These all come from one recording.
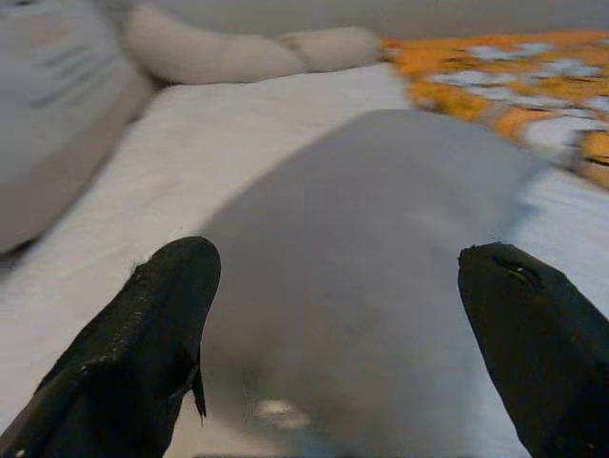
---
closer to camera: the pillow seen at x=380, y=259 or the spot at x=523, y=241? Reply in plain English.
Of the spot at x=523, y=241 and the pillow seen at x=380, y=259, the one nearer the lens is the pillow seen at x=380, y=259.
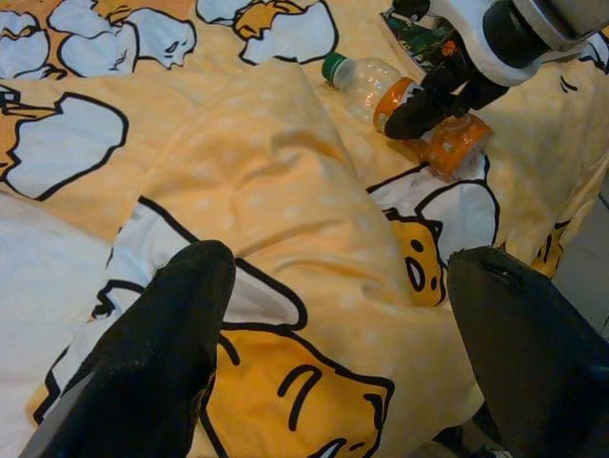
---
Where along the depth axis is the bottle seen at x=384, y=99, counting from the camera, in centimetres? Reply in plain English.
The camera sees the bottle seen at x=384, y=99 at a depth of 35.0 centimetres.
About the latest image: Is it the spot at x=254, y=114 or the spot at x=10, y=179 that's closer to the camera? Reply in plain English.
The nearer to the camera, of the spot at x=254, y=114 and the spot at x=10, y=179, is the spot at x=254, y=114.
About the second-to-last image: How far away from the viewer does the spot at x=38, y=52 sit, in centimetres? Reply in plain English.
The camera is separated from the spot at x=38, y=52 by 60.7 centimetres.
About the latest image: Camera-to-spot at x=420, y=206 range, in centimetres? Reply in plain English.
In camera coordinates, the spot at x=420, y=206 has a depth of 33.5 centimetres.
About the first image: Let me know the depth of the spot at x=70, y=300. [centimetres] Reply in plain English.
The depth of the spot at x=70, y=300 is 40.5 centimetres.
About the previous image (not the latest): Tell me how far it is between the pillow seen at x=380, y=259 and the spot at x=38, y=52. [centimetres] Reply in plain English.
Taking depth into account, the pillow seen at x=380, y=259 and the spot at x=38, y=52 are 66.1 centimetres apart.
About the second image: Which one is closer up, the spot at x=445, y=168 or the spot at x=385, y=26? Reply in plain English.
Looking at the spot at x=445, y=168 and the spot at x=385, y=26, the camera sits closer to the spot at x=445, y=168.
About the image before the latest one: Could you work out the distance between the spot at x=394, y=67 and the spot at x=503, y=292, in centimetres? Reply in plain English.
Taking depth into account, the spot at x=394, y=67 and the spot at x=503, y=292 are 113.1 centimetres apart.
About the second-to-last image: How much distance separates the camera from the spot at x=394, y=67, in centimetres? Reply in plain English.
The camera is separated from the spot at x=394, y=67 by 109.1 centimetres.
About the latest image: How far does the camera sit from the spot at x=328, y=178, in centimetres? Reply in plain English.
The camera depth at the spot at x=328, y=178 is 28.7 centimetres.
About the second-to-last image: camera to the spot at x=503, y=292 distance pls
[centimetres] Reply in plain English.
From where the picture was taken, the spot at x=503, y=292 is about 8.1 centimetres away.
